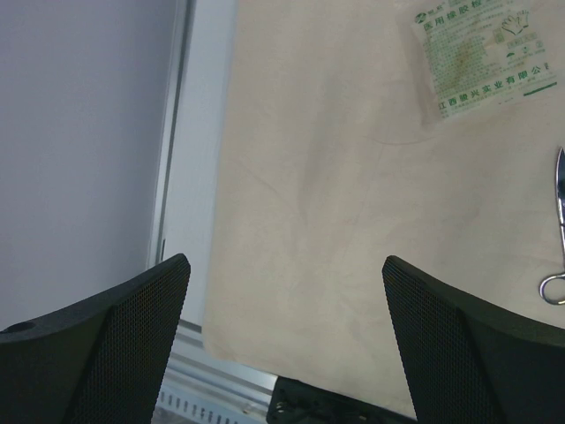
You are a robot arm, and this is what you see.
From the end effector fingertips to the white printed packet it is 21.7 centimetres.
